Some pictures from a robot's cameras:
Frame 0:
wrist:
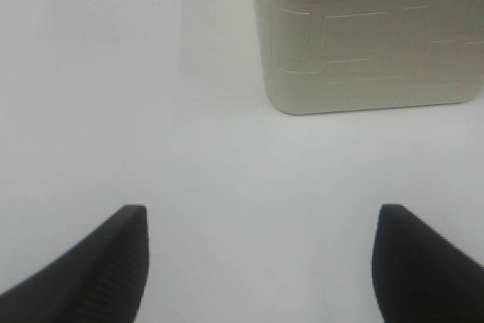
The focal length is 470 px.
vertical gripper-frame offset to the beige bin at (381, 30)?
up by 6mm
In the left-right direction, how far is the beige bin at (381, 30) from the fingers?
right by 98mm
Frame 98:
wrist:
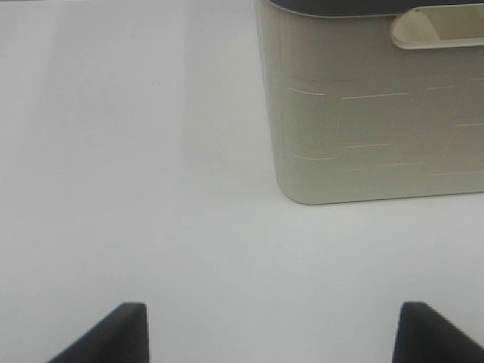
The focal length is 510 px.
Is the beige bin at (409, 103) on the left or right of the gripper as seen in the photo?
right
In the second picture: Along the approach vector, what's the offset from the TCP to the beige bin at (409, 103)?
252mm
